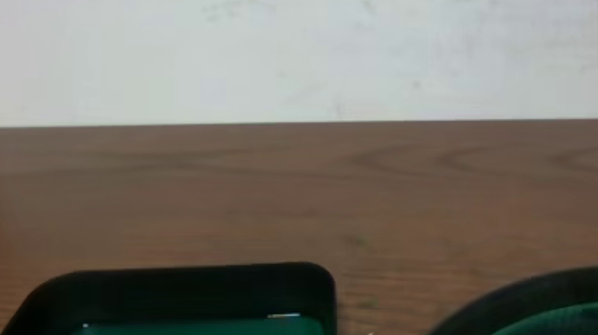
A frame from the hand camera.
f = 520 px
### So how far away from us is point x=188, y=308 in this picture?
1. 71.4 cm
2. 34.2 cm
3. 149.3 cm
2.

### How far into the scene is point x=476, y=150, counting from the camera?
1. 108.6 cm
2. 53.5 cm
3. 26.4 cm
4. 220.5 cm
2.

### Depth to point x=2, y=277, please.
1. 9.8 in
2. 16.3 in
2.

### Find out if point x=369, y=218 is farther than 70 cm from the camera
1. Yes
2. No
2.

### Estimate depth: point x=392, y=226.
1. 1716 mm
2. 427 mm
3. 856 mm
2.

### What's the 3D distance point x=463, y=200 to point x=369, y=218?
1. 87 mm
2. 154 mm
1.

